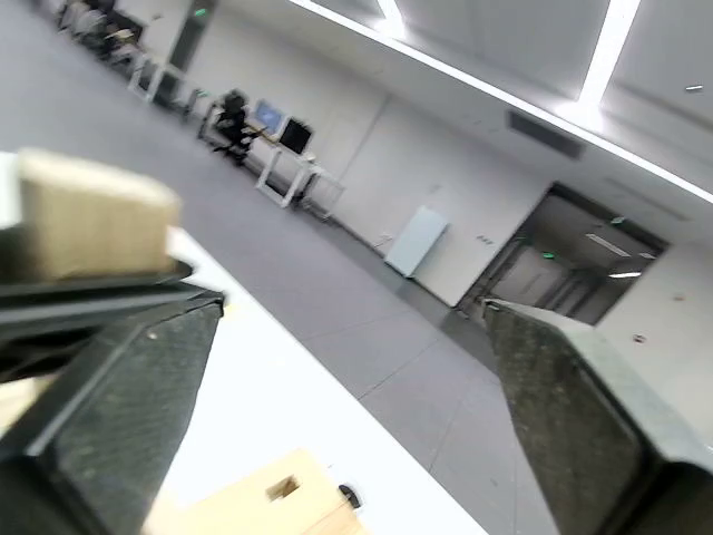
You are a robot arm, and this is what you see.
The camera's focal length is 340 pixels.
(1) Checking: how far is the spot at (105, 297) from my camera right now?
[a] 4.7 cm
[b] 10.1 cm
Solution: b
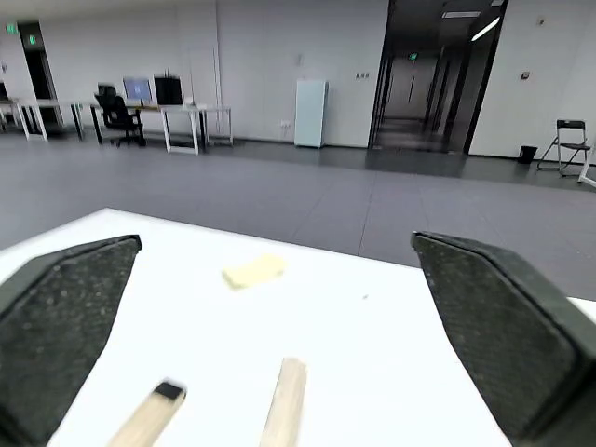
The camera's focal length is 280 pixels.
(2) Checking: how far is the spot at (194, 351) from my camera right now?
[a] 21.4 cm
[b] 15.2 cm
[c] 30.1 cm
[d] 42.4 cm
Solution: c
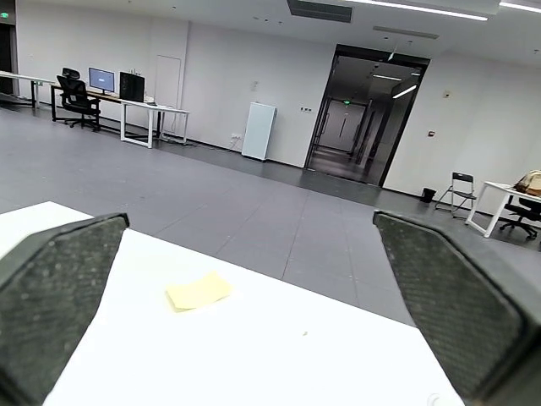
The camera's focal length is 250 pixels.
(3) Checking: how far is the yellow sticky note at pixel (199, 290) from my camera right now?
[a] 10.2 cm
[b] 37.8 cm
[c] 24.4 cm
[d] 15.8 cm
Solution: b
